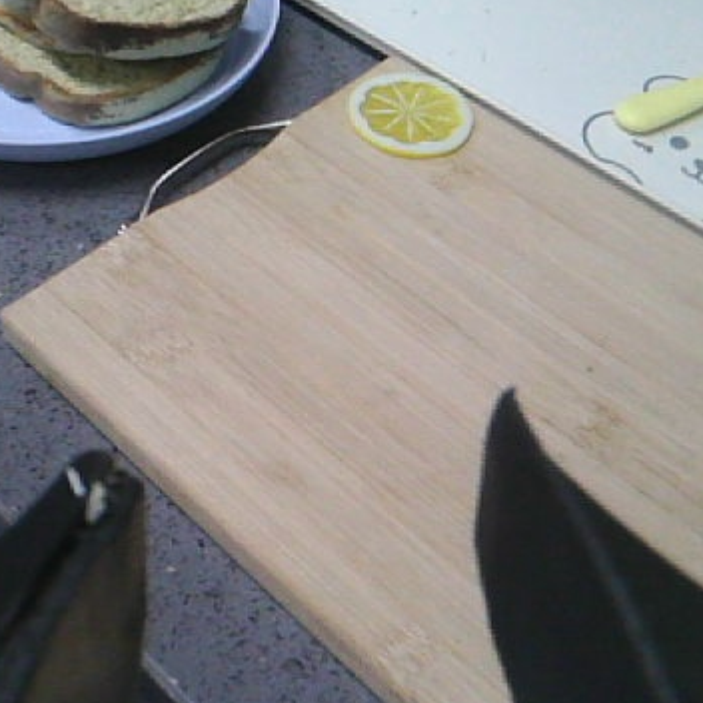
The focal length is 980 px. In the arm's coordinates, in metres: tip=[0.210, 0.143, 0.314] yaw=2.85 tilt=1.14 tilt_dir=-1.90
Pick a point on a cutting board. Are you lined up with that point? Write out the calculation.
Cutting board: pixel (298, 344)
Spot straight below the gripper: below the picture
Offset right in the picture ≈ 0.014 m
Offset up in the picture ≈ 0.171 m
Picture right, in the arm's axes = (cos(yaw), sin(yaw)) = (cos(2.85), sin(2.85)) = (-0.958, 0.287)
Picture up, in the arm's axes = (-sin(yaw), cos(yaw)) = (-0.287, -0.958)
Move = offset right × picture right + offset up × picture up = 0.014 × (-0.958, 0.287) + 0.171 × (-0.287, -0.958) = (-0.062, -0.160) m
Goal = tip + move = (0.210, 0.143) + (-0.062, -0.160) = (0.148, -0.017) m
Distance to move = √((-0.062)² + (-0.160)²) = 0.172 m
Lined up (within 0.02 m)? 0.172 ≥ 0.02, so no
